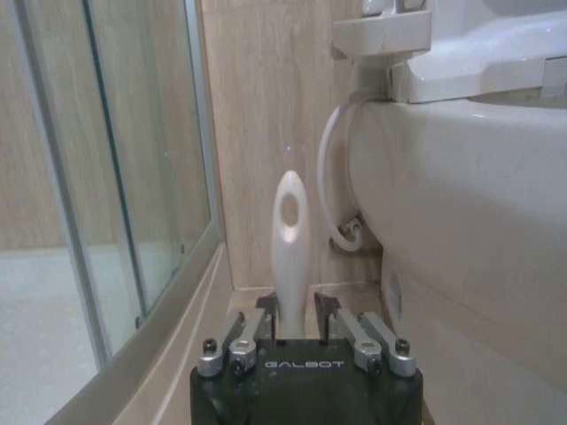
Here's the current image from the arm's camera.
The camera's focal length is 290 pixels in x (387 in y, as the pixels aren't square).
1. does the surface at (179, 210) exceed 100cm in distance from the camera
No
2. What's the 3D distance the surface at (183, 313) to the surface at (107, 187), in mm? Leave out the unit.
239
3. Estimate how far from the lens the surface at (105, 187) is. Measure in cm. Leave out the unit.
37.9
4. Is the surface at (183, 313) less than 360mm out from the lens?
No
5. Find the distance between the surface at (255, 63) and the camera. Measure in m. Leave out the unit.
0.668
